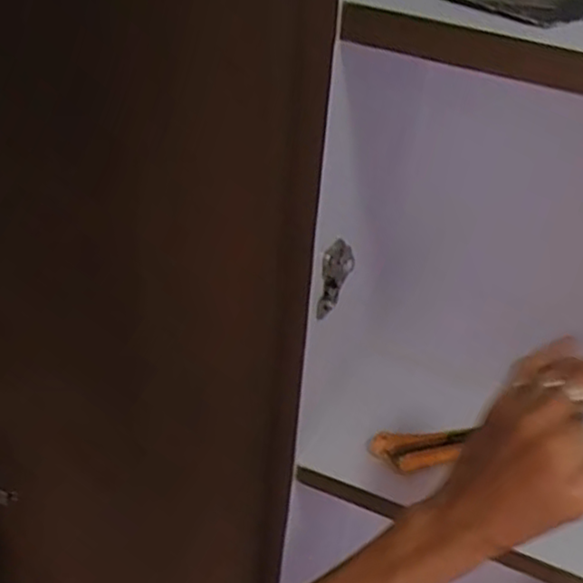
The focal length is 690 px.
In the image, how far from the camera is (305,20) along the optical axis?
40.3 cm

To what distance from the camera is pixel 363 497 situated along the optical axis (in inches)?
22.74

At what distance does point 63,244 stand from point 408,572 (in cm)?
36.7

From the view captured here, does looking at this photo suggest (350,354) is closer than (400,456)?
No

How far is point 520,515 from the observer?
385 mm

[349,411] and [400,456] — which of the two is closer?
[400,456]

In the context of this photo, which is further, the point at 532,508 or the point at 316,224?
the point at 316,224

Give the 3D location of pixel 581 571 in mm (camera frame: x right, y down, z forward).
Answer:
(221, 214, 501)

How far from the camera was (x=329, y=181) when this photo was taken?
0.452m

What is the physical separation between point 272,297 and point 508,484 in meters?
0.197

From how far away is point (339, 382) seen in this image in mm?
653

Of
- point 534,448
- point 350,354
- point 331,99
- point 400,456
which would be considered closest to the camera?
point 534,448

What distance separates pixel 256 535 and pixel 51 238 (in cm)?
31.2

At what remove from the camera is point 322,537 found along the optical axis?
0.637m

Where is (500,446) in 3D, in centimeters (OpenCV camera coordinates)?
(12.2, 9.1, 39.4)

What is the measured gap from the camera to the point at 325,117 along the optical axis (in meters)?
0.417

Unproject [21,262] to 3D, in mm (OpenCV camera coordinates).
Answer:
(-211, -22, 564)

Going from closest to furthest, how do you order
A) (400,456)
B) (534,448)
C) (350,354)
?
(534,448) < (400,456) < (350,354)

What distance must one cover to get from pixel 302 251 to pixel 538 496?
21.1 cm

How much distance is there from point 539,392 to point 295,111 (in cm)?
22.0

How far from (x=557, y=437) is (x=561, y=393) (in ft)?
0.096

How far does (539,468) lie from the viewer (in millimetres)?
375

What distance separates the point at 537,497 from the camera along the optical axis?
379 mm
